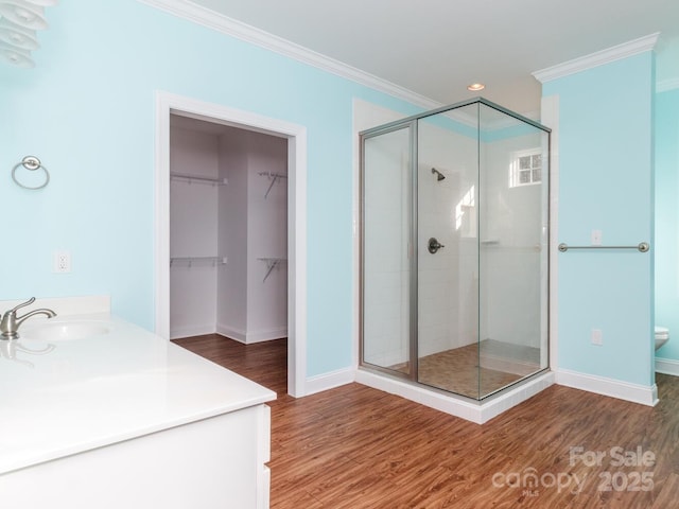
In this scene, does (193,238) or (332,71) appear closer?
(332,71)

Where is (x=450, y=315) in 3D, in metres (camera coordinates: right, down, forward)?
(0.93, 0.51, 3.49)

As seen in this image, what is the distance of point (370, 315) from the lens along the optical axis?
3498mm

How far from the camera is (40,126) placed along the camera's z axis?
6.58 ft

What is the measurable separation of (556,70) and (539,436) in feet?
9.04

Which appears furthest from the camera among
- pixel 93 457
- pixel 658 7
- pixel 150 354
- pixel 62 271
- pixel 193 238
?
pixel 193 238

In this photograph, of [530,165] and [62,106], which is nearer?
[62,106]

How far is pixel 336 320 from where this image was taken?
3346 millimetres

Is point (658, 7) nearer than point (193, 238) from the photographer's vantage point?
Yes

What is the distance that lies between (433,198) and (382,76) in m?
1.16

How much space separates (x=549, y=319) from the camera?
3.45 m

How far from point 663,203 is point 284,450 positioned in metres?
3.81

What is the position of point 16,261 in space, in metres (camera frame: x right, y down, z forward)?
(-1.51, 0.03, 1.95)

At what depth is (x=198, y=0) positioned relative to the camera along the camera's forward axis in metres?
2.45

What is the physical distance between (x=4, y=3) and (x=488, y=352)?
3.19 meters

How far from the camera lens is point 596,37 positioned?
9.41 ft

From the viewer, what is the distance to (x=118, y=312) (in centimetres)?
224

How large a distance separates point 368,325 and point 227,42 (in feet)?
7.65

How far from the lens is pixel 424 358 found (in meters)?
3.21

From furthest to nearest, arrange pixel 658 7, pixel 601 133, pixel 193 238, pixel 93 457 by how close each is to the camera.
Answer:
pixel 193 238
pixel 601 133
pixel 658 7
pixel 93 457

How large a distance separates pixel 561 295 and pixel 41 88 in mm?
3693

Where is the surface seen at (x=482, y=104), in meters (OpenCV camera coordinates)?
(0.94, -0.99, 2.74)

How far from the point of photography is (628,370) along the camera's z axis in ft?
9.96
